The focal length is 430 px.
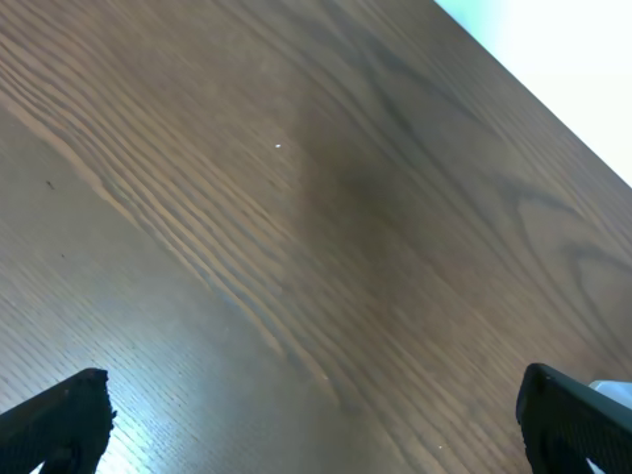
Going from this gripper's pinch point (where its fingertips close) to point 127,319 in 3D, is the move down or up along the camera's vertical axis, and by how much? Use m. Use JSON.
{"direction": "down", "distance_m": 0.030}

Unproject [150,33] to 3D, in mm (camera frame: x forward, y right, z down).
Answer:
(367, -144, -177)

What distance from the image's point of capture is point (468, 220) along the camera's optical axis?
16.01 inches

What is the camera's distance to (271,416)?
1.117 feet

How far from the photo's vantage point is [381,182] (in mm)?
393

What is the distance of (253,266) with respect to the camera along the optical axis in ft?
1.167

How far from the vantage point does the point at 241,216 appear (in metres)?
0.360

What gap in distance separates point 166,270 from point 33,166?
0.132m

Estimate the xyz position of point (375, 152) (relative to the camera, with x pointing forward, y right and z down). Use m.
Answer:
(0.397, 0.055, -0.078)

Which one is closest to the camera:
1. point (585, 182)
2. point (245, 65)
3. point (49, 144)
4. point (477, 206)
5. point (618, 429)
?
point (618, 429)

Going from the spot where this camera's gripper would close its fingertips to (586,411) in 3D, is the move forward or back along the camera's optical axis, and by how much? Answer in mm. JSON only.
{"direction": "back", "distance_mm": 20}

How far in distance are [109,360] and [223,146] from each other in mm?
193

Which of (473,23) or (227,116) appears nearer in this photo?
(227,116)

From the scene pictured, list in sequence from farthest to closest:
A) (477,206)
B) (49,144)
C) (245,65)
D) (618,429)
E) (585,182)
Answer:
(585,182) > (477,206) > (245,65) > (49,144) > (618,429)

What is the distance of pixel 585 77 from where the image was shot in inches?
15.20

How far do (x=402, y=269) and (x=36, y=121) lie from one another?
32.9cm

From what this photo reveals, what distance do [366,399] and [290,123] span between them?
0.816 feet

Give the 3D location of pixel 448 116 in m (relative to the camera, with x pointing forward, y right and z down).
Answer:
(0.419, 0.128, -0.117)

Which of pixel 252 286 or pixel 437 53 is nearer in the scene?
pixel 252 286

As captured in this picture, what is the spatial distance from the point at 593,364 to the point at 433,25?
366 millimetres

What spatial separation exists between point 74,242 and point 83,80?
0.136m

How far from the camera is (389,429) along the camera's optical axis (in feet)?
1.181

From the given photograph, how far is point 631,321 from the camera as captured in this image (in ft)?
1.412

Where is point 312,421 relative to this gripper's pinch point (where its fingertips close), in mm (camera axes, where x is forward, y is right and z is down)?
(252, 1, 117)

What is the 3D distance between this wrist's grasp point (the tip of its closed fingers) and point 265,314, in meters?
0.261

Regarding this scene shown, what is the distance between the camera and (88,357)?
317 millimetres

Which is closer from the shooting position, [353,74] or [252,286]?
[252,286]
